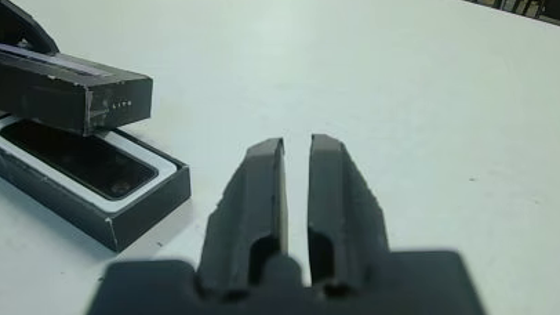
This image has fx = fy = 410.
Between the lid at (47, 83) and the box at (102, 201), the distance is 7.0 cm.
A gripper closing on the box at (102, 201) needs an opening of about 4.4 cm.
